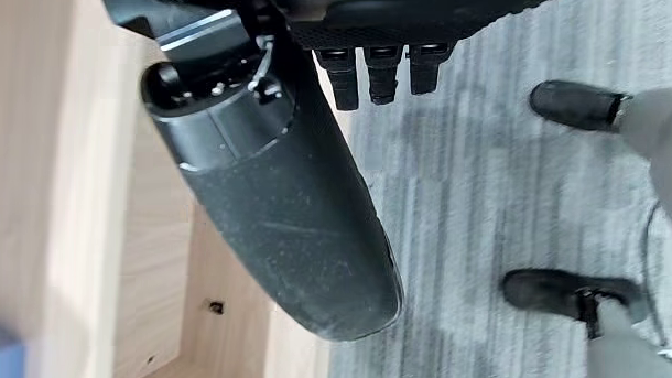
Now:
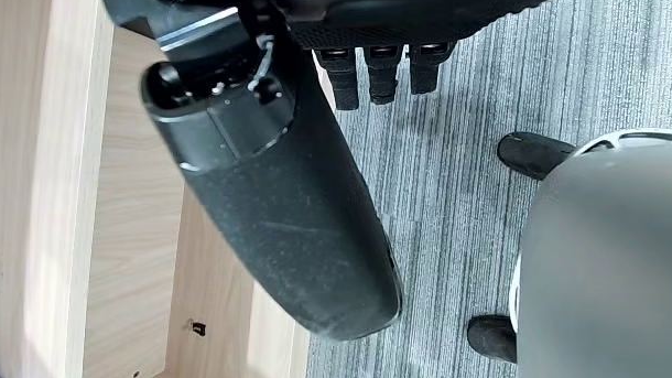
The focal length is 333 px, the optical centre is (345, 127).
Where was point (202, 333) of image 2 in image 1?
[220, 312]
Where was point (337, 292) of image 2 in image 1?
on the gripper
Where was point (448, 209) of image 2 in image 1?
[478, 167]
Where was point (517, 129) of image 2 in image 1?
[548, 79]
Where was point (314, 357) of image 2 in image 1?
hidden
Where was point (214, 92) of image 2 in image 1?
on the gripper
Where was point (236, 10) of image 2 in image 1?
on the gripper
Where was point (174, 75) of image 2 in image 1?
on the gripper
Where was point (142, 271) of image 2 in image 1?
[155, 247]
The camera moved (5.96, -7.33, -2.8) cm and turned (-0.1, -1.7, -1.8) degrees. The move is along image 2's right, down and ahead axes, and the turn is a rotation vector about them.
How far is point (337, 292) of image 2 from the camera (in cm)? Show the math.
Match in image 1: it moves with the camera, so can't triangulate
Depth by eye ~ 9.1 cm
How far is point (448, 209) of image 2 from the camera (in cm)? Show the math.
Match in image 1: (478, 167)
Lens distortion: small
With the camera's turn undone = (478, 167) rotated by (0.1, 1.7, 1.8) degrees = (488, 171)
Disparity in x = 488 - 448 = 40 px
Pixels from centre = 488 - 345 = 143 px
Depth = (focal length * move right - pixels from centre * move ahead) / disparity = (333 * 5.96 - 143 * (-2.8)) / 40 = (1984.68 - (-400.4)) / 40 = 2385.08 / 40 = 59.6 cm
